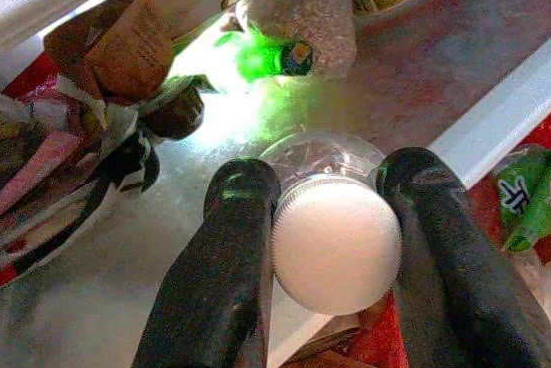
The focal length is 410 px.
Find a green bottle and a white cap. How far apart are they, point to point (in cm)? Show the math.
Green bottle: pixel (269, 57), depth: about 32.8 cm
White cap: pixel (335, 241), depth: about 8.4 cm
Offset in the image plane: about 10.8 cm
Depth offset = 32.8 - 8.4 = 24.4 cm
Total distance = sqrt(offset in the image plane^2 + depth offset^2) = sqrt(10.8^2 + 24.4^2) = 26.7 cm
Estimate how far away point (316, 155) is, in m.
0.124
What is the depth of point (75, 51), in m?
0.264
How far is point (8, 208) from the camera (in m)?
0.249
